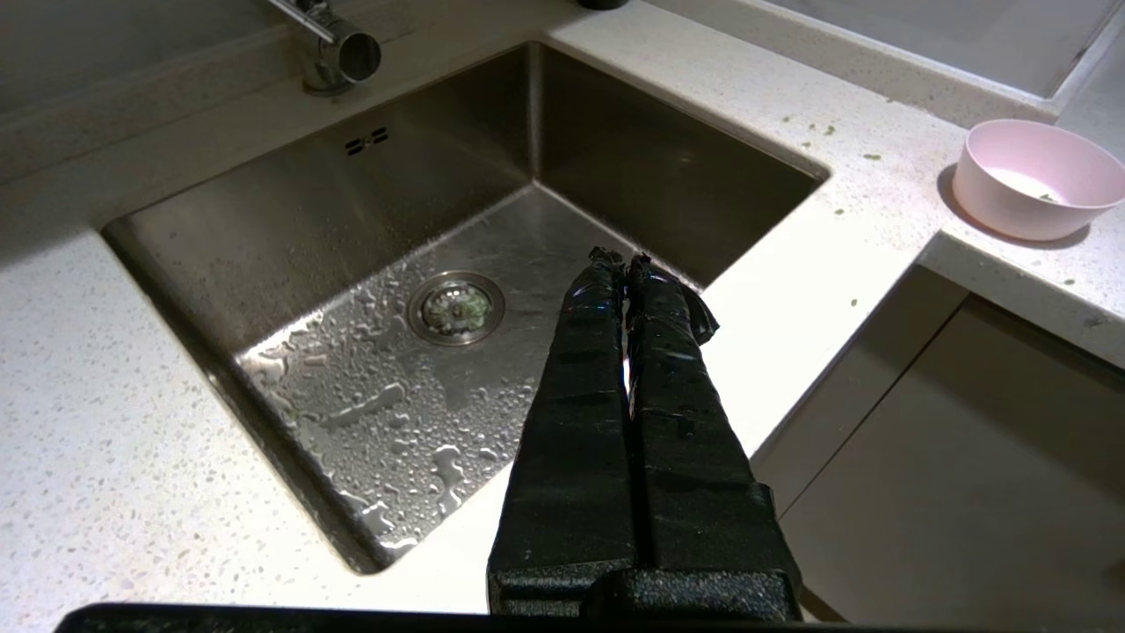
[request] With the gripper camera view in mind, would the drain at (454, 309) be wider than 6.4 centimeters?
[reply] Yes.
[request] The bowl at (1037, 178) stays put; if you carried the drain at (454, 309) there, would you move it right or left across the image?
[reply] right
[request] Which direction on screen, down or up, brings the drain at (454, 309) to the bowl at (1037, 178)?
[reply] up
